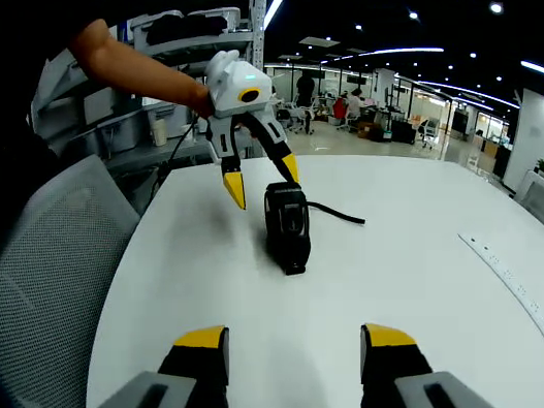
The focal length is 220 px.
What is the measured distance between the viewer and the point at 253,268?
25.6cm

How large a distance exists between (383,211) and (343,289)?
21.0 cm

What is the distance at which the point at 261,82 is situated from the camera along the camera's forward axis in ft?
0.775

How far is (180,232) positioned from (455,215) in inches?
21.31

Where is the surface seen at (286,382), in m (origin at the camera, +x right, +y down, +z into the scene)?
(0.007, 0.145, 0.135)

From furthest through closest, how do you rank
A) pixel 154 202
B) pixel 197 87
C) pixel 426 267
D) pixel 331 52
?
pixel 331 52 → pixel 154 202 → pixel 197 87 → pixel 426 267

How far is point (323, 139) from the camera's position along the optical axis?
4058 millimetres

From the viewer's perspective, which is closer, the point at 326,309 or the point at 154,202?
the point at 326,309

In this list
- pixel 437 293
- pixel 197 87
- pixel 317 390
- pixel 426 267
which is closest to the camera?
pixel 317 390

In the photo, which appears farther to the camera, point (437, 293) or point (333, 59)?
point (333, 59)

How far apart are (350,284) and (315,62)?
678.0 centimetres

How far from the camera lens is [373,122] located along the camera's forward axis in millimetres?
4403

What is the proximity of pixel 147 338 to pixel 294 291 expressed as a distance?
0.560 feet

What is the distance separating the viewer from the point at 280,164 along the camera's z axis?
0.293 m

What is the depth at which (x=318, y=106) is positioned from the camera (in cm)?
545.0

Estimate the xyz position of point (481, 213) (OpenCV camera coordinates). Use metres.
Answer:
(0.518, 0.007, 0.358)

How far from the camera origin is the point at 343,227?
0.323 meters

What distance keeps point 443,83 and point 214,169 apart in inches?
283.30

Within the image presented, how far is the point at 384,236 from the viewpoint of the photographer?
300 mm

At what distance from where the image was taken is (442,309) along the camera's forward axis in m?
0.174

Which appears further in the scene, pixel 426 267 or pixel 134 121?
pixel 134 121

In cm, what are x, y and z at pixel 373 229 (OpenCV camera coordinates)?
(15.9, 3.9, 31.7)

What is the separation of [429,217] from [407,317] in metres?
0.253
